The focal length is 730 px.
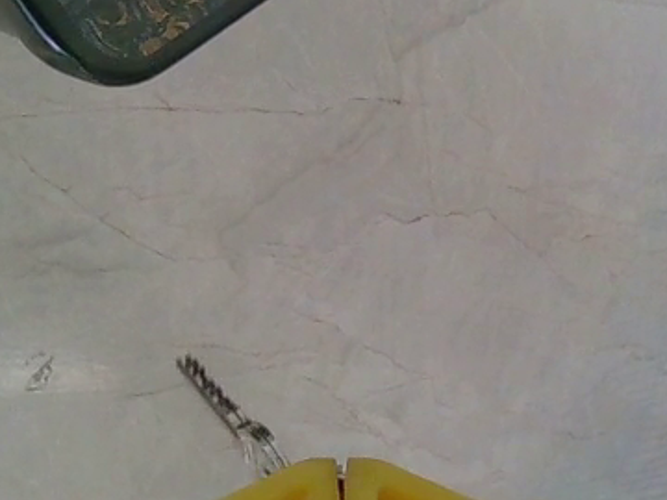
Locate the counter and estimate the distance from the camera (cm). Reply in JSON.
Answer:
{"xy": [497, 149], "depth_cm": 32.7}

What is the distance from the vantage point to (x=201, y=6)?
12.5 cm

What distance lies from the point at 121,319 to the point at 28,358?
30mm

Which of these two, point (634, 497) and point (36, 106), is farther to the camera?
point (634, 497)

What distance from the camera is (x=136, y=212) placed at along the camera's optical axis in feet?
0.745

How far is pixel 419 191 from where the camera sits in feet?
0.998

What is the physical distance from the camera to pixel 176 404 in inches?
10.37

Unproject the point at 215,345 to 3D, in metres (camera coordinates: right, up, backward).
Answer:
(-0.042, -0.034, -0.265)

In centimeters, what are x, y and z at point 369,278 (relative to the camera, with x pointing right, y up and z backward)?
(1.5, -1.2, -30.3)

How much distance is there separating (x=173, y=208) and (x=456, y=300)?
16.1cm

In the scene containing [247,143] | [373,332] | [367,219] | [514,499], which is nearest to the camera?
[247,143]

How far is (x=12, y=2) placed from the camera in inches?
4.26

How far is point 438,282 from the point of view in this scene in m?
0.333

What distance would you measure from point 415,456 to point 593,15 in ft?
0.760

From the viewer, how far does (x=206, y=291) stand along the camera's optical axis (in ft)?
0.833

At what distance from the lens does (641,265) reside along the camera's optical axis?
1.495ft

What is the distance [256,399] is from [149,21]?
0.631 ft

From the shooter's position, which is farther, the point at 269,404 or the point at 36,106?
the point at 269,404
